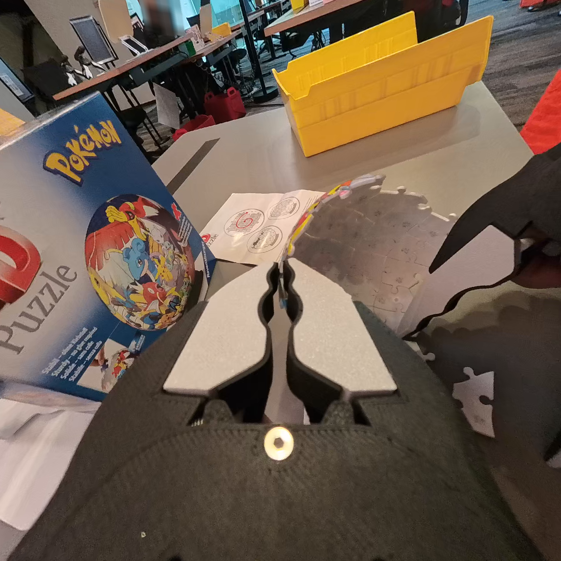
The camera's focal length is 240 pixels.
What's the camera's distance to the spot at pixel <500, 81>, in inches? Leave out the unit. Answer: 71.5
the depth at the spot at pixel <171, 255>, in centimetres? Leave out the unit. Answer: 23.4
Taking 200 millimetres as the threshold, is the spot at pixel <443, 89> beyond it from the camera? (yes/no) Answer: yes
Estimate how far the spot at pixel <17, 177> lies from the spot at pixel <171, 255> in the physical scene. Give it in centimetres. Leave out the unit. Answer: 11.8
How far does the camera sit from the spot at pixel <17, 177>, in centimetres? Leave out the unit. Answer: 12.5
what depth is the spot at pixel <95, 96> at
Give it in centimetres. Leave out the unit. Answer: 17.4
